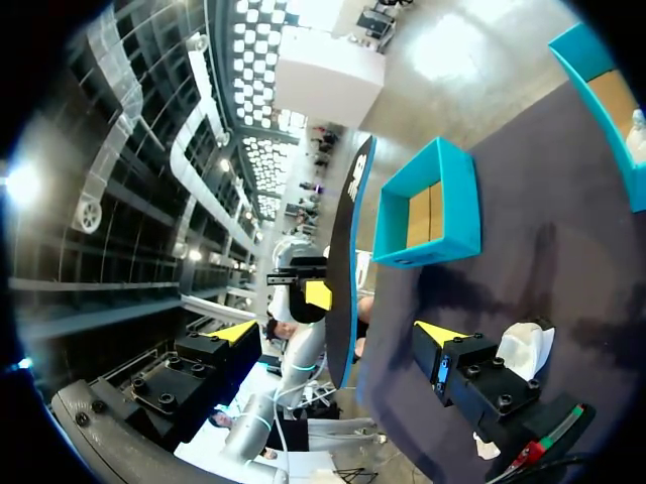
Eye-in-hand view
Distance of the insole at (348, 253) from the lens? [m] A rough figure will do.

Approximately 0.19 meters.

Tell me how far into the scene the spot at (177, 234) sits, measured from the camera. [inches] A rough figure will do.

Its depth is about 214 inches.

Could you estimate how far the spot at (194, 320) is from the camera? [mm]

About 6290 millimeters.

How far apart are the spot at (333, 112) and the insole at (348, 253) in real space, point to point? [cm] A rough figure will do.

It comes to 667 centimeters.

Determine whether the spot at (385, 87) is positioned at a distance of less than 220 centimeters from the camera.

No

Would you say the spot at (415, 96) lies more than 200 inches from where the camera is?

No

